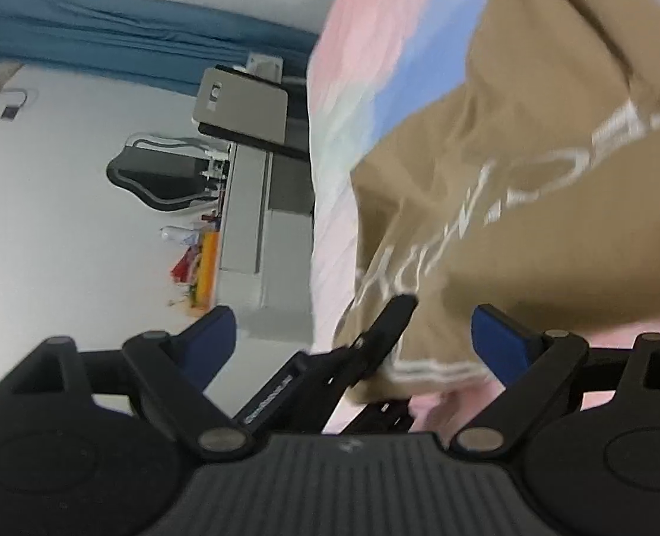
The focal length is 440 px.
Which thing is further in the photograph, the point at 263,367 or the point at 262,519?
the point at 263,367

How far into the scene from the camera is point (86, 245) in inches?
63.44

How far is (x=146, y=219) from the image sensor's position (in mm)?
1759

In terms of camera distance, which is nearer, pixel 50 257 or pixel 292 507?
pixel 292 507

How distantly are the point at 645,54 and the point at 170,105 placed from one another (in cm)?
230.1

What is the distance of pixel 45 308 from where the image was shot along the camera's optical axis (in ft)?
4.752

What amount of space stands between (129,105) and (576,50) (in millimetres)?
2270

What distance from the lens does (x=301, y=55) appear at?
1.909 m

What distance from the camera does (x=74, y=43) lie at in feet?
5.424

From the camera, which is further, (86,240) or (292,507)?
(86,240)

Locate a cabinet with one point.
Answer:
(250, 219)

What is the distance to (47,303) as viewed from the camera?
57.51 inches

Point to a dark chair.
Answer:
(155, 178)

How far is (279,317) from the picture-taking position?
54.22 inches

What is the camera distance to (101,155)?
1804 mm

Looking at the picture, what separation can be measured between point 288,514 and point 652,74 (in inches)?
7.79

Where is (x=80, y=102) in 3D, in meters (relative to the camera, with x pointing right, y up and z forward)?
(-1.288, 0.791, 1.872)

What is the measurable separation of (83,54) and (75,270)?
3.458 ft

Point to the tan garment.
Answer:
(552, 171)

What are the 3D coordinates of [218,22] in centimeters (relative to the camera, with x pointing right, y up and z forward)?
(-52.5, 109.2, 173.2)
